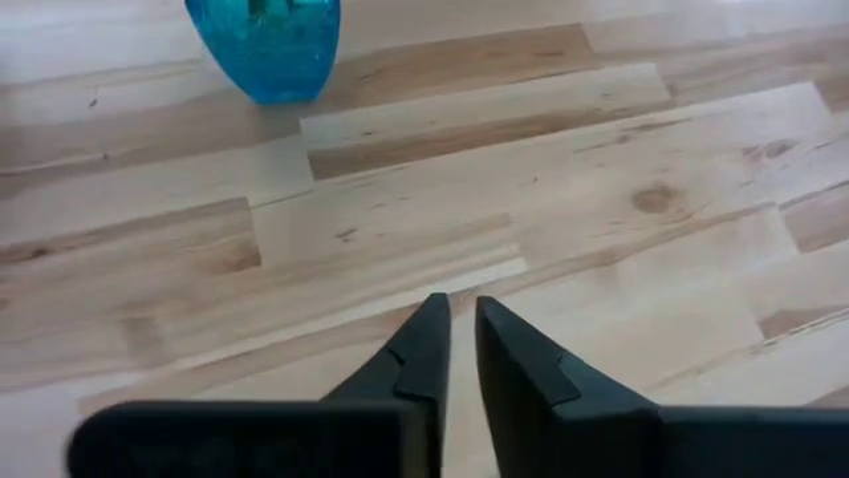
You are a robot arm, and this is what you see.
Next target the blue vase at (x=269, y=37): what gripper-frame move gets the fingertips there in centimetres?

8.0 cm left, 7.6 cm up, 11.0 cm forward

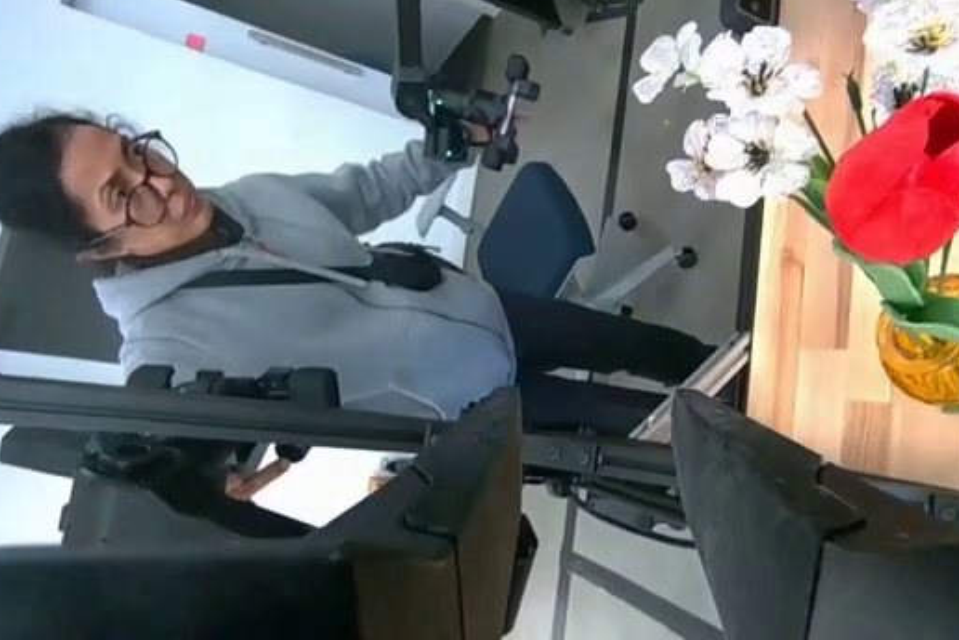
Next target the red tulip at (x=906, y=177): what gripper-frame move gets the fingertips there in centimetres?

6.3 cm right, 3.7 cm up, 3.0 cm forward

